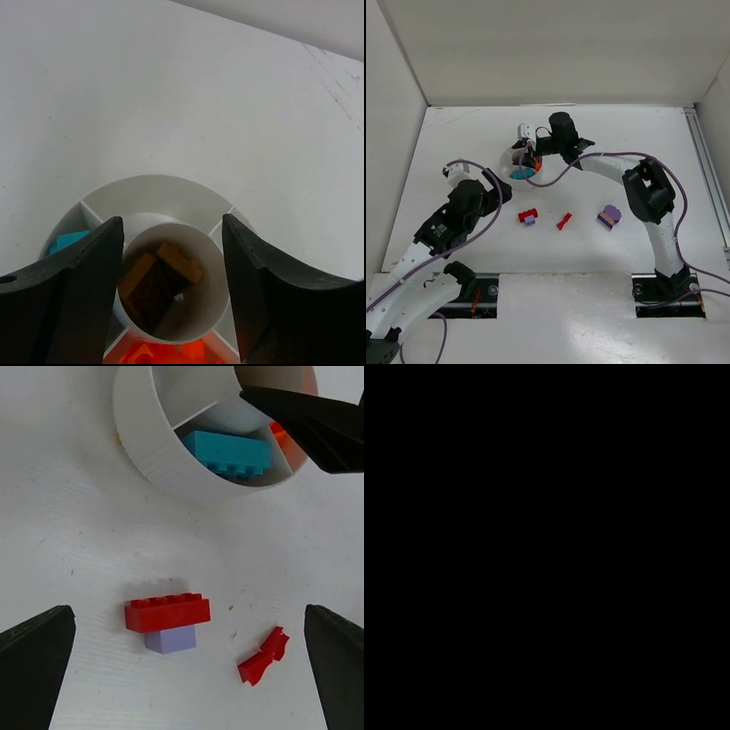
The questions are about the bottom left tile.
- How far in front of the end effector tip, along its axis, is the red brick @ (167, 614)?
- 87 millimetres.
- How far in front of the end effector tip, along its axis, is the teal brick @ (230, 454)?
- 150 millimetres.
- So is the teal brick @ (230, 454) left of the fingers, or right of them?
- Right.
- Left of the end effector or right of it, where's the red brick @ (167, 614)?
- Left.
